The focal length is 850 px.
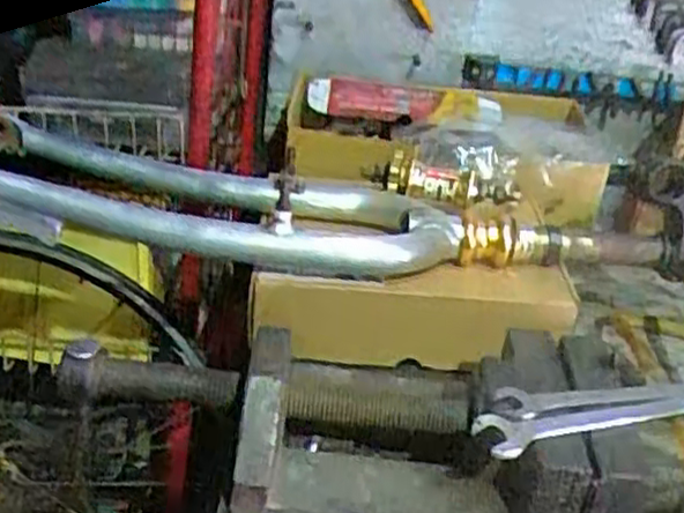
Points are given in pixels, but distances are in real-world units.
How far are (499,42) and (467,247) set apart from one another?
451 millimetres

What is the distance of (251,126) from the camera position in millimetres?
1074

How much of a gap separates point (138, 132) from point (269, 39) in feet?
0.866

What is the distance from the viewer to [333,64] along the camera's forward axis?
1011 millimetres

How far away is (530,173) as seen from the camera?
2.671 ft

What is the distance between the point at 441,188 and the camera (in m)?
0.784

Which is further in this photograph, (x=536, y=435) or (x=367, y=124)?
(x=367, y=124)

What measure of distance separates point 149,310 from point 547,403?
0.466 m

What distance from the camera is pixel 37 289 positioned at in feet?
2.982

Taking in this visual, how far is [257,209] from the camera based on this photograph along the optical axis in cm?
75.7

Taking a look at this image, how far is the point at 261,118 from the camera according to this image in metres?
1.064

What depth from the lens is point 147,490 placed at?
933mm

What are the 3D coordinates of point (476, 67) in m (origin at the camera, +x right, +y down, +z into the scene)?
(0.158, -0.222, 0.989)

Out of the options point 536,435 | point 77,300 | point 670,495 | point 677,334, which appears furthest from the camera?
point 77,300

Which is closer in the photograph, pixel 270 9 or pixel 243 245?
pixel 243 245

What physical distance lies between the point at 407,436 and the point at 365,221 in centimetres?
24.1

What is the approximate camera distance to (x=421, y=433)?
555 mm

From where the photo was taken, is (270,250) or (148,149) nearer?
(270,250)

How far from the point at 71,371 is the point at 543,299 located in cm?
36.5

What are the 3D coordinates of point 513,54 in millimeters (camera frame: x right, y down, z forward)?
(224, -263, 1101)

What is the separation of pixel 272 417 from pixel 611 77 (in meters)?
0.666

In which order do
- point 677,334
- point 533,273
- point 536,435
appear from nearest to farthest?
point 536,435 < point 533,273 < point 677,334

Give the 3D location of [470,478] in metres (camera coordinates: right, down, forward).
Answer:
(0.083, 0.144, 0.545)
